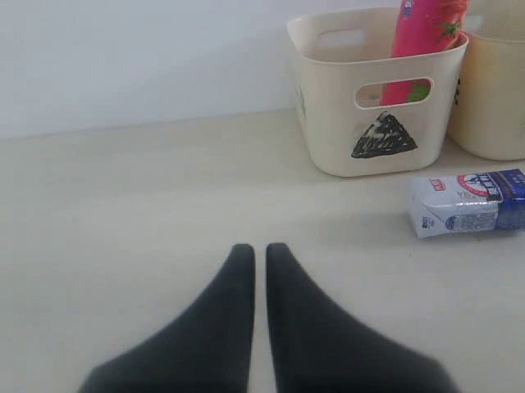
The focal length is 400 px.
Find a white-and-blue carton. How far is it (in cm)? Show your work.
Pixel: (467, 202)
Edge pixels: (465, 174), (469, 231)
Size in the image = √((469 - 465)² + (231 - 174)²) = 57 px
True size ≈ 5.2 cm
Depth = focal length · true size / size in the image = 400 · 5.2 / 57 = 36.5 cm
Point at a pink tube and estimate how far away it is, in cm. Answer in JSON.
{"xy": [422, 33], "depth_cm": 41.4}
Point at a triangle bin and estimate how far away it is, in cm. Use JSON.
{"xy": [328, 123], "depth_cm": 44.4}
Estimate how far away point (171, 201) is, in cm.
48.8
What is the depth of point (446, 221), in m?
0.363
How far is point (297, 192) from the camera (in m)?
0.475
